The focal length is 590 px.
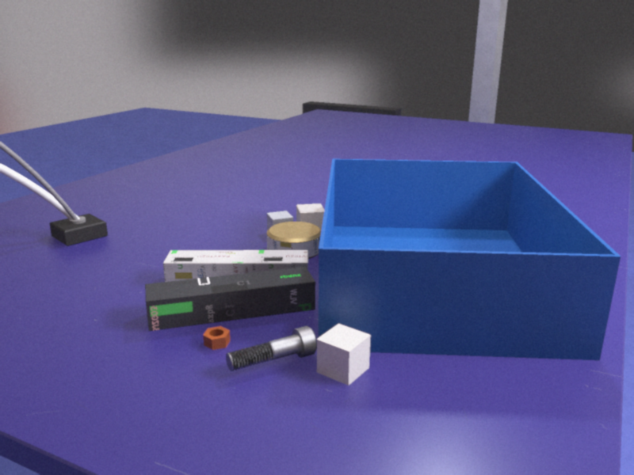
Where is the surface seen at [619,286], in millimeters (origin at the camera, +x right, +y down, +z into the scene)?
(410, 66, 801)

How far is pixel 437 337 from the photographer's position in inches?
24.81

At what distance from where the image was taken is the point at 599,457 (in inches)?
19.30

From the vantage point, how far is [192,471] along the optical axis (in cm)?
47.4

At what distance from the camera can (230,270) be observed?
0.782 metres

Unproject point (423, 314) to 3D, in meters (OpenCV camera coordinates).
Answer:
(0.112, 0.081, 0.621)

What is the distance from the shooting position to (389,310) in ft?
2.041

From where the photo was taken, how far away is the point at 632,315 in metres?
2.100

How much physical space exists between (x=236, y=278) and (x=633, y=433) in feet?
4.198

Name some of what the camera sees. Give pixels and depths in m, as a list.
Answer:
- bolt (274,349): 0.607 m
- can (294,237): 0.870 m
- cube (343,354): 0.576 m
- box (229,298): 0.695 m

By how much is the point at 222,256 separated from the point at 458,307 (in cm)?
33.4

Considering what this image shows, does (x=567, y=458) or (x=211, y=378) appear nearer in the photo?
(x=567, y=458)

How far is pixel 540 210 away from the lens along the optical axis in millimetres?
825

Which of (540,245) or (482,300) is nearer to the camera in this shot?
(482,300)

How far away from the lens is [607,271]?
0.592m

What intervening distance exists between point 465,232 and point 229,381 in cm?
54.3

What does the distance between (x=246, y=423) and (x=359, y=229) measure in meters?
0.522

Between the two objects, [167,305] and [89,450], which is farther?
[167,305]
